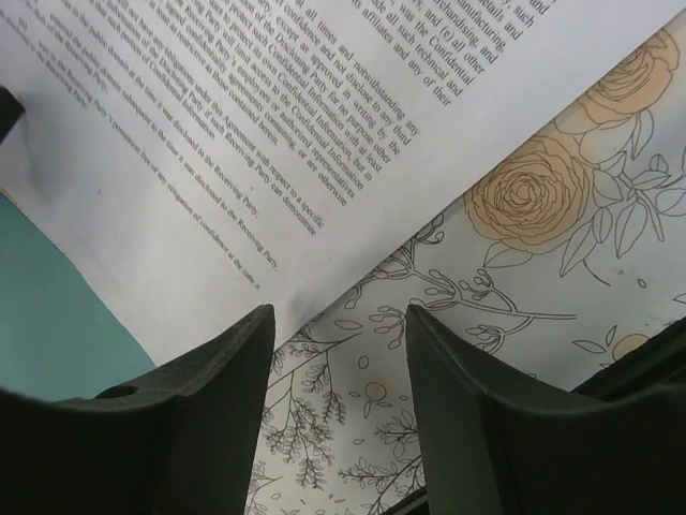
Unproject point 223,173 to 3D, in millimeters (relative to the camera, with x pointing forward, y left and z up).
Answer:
(164, 47, 35)

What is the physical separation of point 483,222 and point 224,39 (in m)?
0.111

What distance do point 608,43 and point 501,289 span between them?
7.9 centimetres

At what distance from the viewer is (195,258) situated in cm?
18.0

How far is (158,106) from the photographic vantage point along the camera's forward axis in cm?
16.4

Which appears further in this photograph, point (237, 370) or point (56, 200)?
point (56, 200)

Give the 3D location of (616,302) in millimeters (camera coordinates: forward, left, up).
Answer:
(136, -89, -13)

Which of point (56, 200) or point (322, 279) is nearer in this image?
point (322, 279)

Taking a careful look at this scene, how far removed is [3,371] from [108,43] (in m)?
0.200

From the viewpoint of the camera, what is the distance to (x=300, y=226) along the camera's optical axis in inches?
6.35

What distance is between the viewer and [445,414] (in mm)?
92

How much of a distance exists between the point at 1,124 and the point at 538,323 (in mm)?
228

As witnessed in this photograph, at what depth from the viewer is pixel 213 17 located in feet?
0.483

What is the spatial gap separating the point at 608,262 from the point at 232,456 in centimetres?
12.4

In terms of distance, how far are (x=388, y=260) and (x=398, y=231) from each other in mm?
12

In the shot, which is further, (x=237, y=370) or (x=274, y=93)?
(x=274, y=93)

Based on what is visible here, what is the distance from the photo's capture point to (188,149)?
0.543 feet

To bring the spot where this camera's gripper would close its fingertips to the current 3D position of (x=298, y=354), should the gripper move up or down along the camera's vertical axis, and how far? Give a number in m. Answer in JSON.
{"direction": "down", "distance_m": 0.020}

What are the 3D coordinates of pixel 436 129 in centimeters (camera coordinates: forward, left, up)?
(13.7, -3.0, 4.3)

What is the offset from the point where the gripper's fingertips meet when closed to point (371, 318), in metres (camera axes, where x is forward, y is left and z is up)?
(0.014, -0.012, -0.002)

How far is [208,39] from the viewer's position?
0.150 m

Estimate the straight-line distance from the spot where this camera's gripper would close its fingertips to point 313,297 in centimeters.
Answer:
2.2

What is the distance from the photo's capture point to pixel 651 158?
12.2cm

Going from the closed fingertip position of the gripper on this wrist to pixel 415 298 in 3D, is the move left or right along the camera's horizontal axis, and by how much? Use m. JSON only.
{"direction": "right", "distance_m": 0.028}

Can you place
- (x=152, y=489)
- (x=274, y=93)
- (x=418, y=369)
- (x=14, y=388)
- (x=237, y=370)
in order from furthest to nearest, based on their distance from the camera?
1. (x=14, y=388)
2. (x=274, y=93)
3. (x=418, y=369)
4. (x=237, y=370)
5. (x=152, y=489)

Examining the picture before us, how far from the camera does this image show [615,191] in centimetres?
12.7

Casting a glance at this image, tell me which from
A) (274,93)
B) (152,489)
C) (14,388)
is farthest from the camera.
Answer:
(14,388)
